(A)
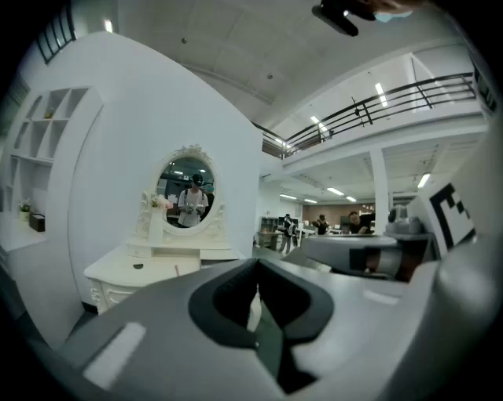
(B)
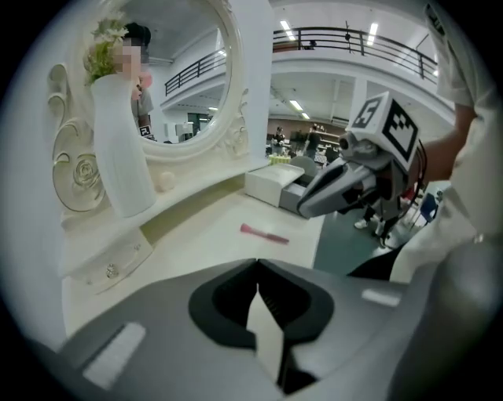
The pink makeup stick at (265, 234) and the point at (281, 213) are 9.9 centimeters apart.
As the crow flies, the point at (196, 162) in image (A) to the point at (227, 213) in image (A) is 50.0 centimeters.
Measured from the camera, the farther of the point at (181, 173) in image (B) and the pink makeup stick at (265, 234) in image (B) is the point at (181, 173) in image (B).
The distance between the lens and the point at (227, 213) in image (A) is 102.3 centimeters.
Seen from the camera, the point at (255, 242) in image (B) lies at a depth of 24.7 centimeters.
